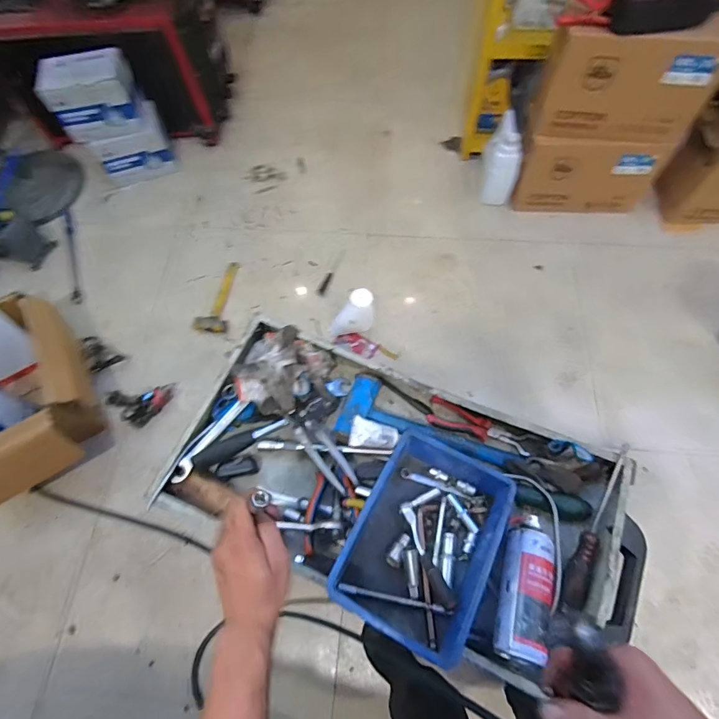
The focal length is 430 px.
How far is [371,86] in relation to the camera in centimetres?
204.4

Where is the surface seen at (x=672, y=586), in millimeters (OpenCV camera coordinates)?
(891, 647, 1235)

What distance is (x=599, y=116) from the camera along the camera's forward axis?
1.382m

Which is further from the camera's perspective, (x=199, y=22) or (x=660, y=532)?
(x=199, y=22)

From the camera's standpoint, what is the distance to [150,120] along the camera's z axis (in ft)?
6.097

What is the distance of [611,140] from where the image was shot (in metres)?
1.470

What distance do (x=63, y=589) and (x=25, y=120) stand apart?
204.6cm

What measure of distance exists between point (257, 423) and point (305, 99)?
1.900 metres

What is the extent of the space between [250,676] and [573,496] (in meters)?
0.509

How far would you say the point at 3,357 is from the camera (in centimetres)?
151.8

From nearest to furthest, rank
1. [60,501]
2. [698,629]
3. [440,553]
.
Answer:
[440,553] → [698,629] → [60,501]

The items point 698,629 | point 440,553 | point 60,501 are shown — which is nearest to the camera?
point 440,553

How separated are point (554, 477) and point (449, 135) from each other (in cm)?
172.4

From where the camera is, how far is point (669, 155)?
154.6 centimetres

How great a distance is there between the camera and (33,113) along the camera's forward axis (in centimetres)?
202.0

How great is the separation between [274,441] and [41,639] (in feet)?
3.955

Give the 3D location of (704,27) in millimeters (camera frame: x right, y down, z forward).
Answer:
(918, -883, 1156)

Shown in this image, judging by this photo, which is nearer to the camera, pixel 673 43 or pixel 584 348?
pixel 673 43

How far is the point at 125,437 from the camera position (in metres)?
1.445

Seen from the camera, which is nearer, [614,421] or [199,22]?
[614,421]

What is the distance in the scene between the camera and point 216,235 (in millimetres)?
1799

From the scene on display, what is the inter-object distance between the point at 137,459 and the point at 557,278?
161.2 cm

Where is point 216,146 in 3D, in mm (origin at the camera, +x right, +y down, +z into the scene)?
(-677, -1006, 2050)
